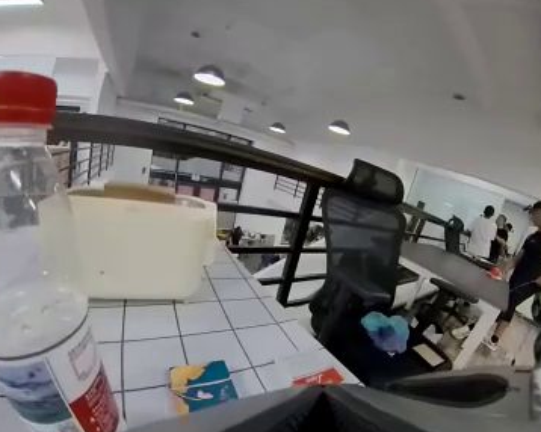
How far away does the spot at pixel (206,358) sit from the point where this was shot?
The spot at pixel (206,358) is at a depth of 8.7 inches.

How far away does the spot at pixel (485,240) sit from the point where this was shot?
From where the picture was taken, the spot at pixel (485,240) is about 104.5 inches away.

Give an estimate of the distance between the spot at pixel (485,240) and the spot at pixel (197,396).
As the crow flies, the spot at pixel (485,240) to the spot at pixel (197,396) is 167.8 inches.

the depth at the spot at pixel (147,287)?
The distance from the camera to the spot at pixel (147,287) is 10.6 inches.

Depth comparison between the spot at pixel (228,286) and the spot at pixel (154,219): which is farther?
Between the spot at pixel (228,286) and the spot at pixel (154,219), the one lying at greater depth is the spot at pixel (228,286).

